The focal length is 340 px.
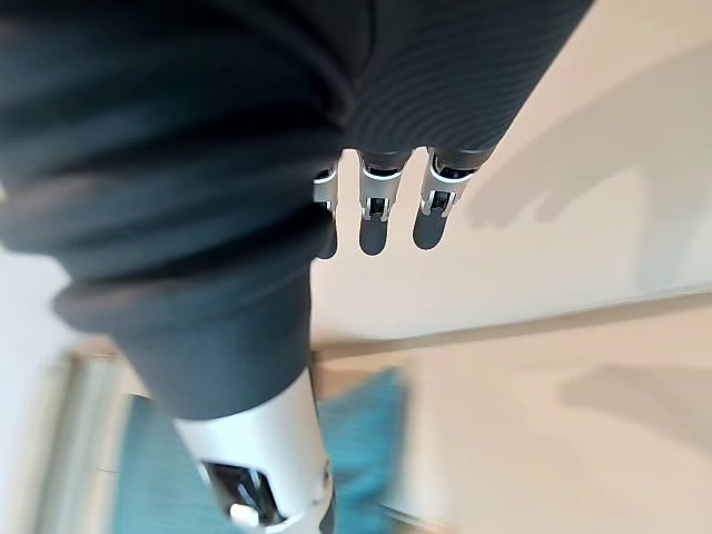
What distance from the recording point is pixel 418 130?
0.076m

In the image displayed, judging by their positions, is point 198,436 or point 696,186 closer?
point 198,436

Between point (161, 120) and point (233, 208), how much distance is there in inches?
0.51

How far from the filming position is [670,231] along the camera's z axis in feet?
0.570

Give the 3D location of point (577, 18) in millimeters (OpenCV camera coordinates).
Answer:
(41, -46, 58)

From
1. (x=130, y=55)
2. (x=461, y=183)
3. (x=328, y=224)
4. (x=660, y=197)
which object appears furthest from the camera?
(x=660, y=197)

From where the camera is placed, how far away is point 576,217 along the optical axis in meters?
0.187

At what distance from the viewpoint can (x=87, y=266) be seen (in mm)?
48

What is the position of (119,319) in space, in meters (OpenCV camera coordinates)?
(-0.033, 0.006, 0.050)

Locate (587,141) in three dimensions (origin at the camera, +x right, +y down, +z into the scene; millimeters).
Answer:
(110, -64, 154)

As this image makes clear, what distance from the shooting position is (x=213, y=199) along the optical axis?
4.6cm

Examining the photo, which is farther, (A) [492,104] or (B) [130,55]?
(A) [492,104]

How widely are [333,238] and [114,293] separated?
11.0 cm

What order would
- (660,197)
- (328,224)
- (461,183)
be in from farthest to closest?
(660,197) > (461,183) > (328,224)

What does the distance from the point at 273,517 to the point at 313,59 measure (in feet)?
0.289

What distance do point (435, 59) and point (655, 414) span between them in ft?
0.837

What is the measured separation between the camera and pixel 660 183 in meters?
0.156

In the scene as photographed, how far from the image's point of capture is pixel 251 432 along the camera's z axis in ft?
0.207

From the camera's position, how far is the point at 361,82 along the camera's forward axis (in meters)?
0.060

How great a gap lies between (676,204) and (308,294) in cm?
19.6

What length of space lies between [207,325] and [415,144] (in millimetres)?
63

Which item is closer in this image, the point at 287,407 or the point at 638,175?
the point at 287,407

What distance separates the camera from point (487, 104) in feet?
0.225
